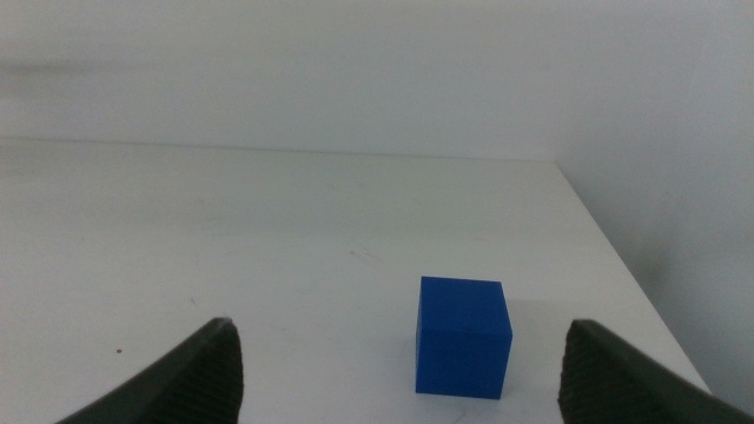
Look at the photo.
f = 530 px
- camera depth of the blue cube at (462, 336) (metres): 0.286
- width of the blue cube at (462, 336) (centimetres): 5.1
